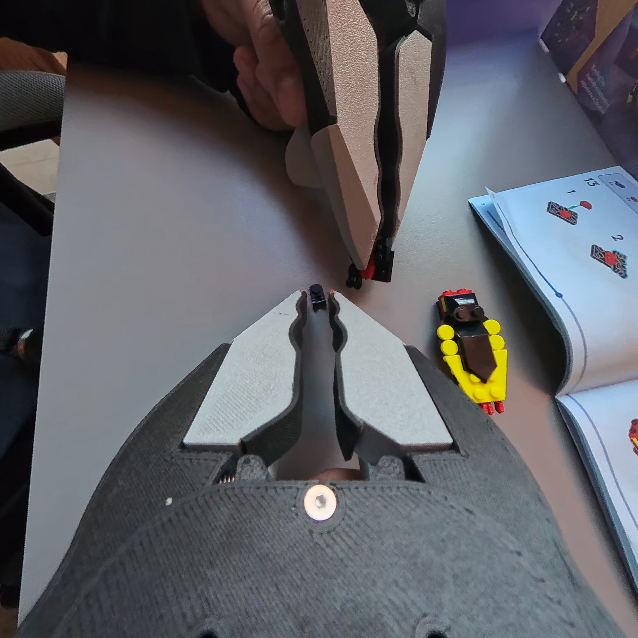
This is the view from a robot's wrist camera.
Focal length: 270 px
1. Can you tell me whether the purple box at (600, 69) or point (120, 602) is closer to the camera?
Point (120, 602).
2. Looking at this photo, would you say point (547, 183) is nearer to the camera than point (386, 411)?
No.
3. Quick one: point (299, 52) nearer the lens than point (20, 233)?
Yes.
4. From this vantage point, how far off is point (281, 267)?
About 16.6cm.
5. Work out how far point (605, 545) is from the camera's viewpoint.
About 12.5cm.
